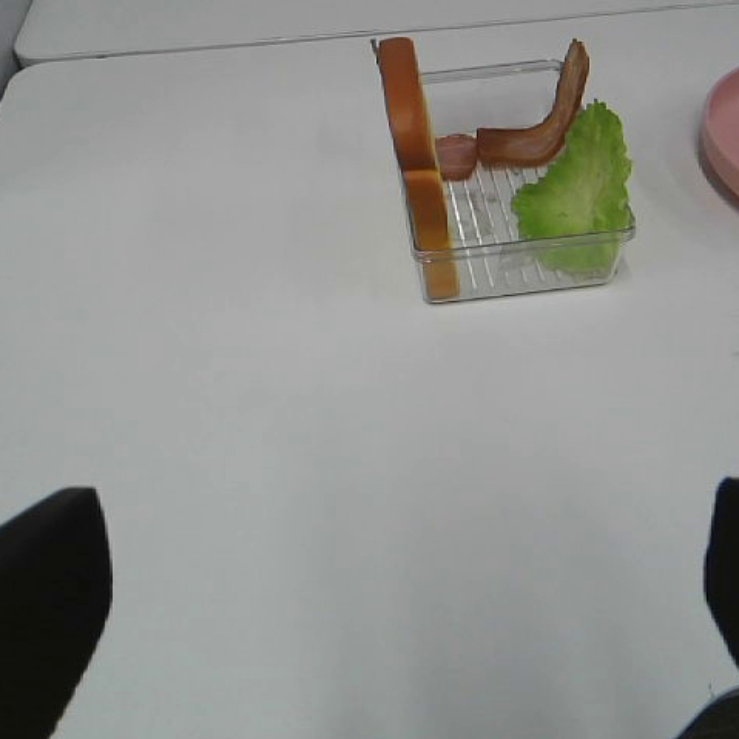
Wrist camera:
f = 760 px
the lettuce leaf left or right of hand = right
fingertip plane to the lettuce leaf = 411 mm
